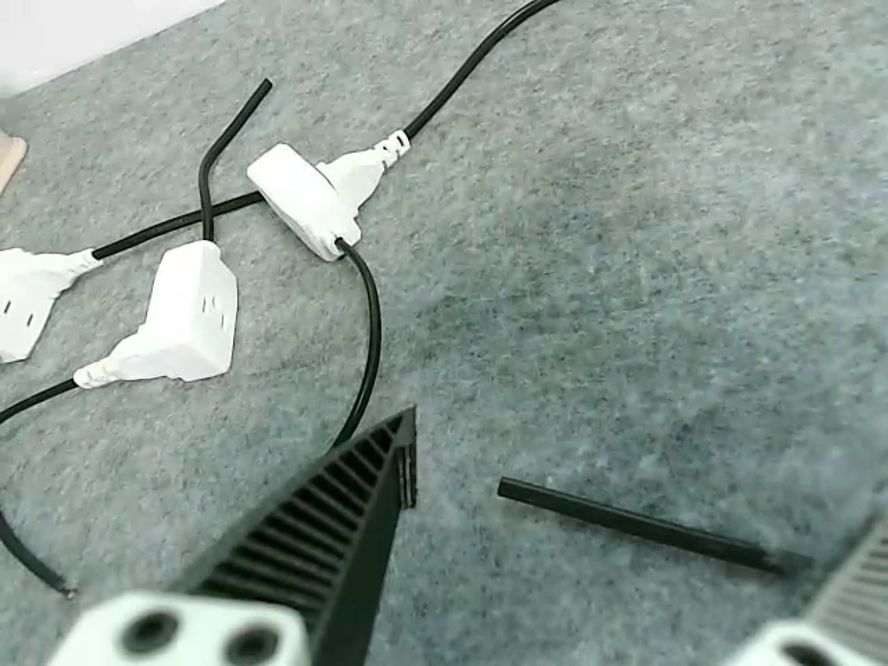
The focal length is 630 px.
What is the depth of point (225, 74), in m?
0.358
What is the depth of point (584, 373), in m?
0.183
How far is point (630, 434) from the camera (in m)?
0.169
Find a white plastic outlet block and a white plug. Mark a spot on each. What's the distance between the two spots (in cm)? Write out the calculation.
White plastic outlet block: pixel (294, 188), depth ≈ 23.6 cm
White plug: pixel (183, 340), depth ≈ 21.9 cm
Difference in the image plane ≈ 6.7 cm
Depth difference = 23.6 - 21.9 = 1.7 cm
Distance = √(difference in the image plane² + depth difference²) = √(6.7² + 1.7²) = 6.9 cm
